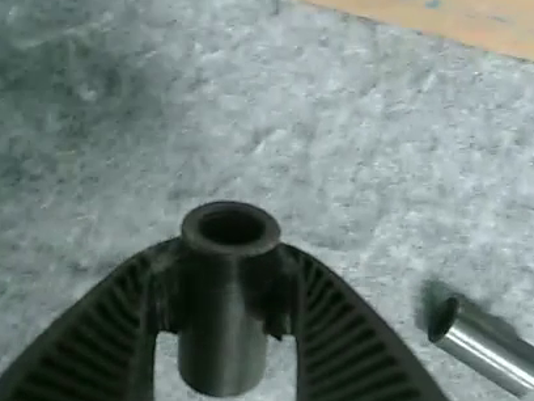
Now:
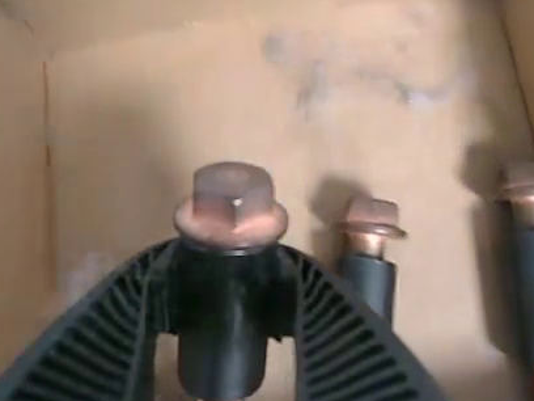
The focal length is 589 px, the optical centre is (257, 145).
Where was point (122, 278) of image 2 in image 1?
on the gripper
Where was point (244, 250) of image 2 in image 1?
moved
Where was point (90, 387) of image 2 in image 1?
on the gripper
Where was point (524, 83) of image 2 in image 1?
out of view
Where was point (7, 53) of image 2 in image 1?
out of view
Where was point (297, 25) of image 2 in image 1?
out of view
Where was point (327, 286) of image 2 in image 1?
on the gripper
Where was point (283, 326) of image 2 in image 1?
on the gripper
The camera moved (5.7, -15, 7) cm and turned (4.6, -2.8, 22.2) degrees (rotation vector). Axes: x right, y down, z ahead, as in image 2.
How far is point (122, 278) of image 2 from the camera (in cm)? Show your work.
Match in image 1: it moves with the camera, so can't triangulate
Estimated depth ≈ 10.8 cm
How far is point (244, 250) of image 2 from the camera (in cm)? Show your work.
Match in image 1: it moved, so can't triangulate
Estimated depth ≈ 10.6 cm
